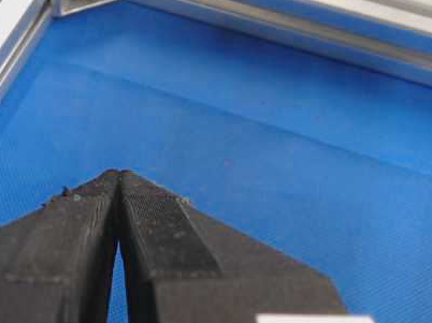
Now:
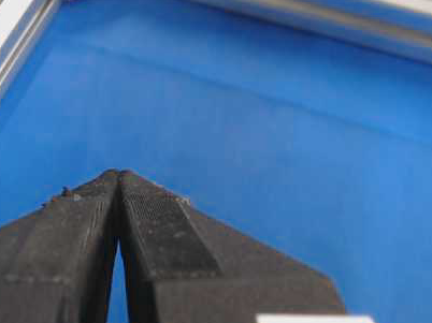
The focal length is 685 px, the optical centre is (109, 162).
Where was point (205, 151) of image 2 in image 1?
[201, 179]
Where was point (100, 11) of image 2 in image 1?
[94, 27]
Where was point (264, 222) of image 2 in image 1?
hidden
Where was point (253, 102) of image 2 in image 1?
[251, 127]
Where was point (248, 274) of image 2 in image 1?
on the gripper
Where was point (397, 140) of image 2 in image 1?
[402, 170]
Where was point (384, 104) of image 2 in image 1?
[389, 131]
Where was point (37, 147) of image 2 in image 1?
[23, 172]
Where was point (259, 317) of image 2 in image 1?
on the gripper
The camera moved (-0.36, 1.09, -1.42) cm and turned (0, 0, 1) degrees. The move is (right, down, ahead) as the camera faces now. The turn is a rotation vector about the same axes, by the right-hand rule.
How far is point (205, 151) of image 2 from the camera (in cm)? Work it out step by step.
In image 1: (201, 179)
Lens distortion: small
With the camera's turn undone = (201, 179) rotated by (0, 0, -1) degrees = (201, 177)
Disparity in y = 177 - 151 = 26 px
Pixels from centre = 177 - 162 = 15 px
Depth = (focal length * move down - pixels from centre * move ahead) / disparity = (685 * 1.09 - 15 * (-1.42)) / 26 = (746.65 - (-21.3)) / 26 = 767.95 / 26 = 29.5 cm
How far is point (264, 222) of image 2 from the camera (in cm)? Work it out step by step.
In image 1: hidden, so can't triangulate
Depth by eye: about 26.7 cm
